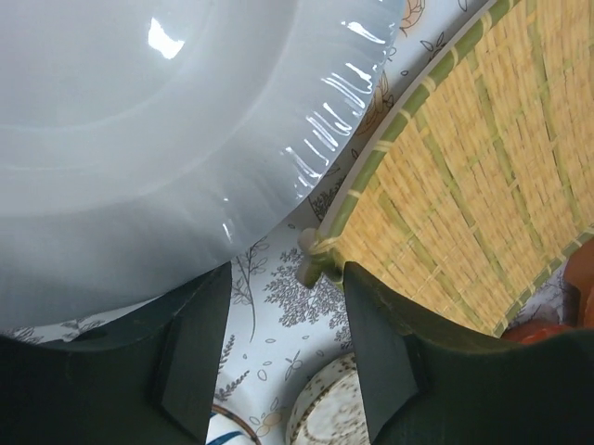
Estimate the distance between the camera and point (378, 20). Answer in a sentence. Answer: Its depth is about 9.9 cm.
Please tell me the depth of point (245, 360) as seen from the camera. Tell me briefly. Answer: Looks like 18.3 cm.
What depth would a depth sensor at the camera report for point (139, 159)? Answer in a sentence. Answer: I'd say 9.9 cm.
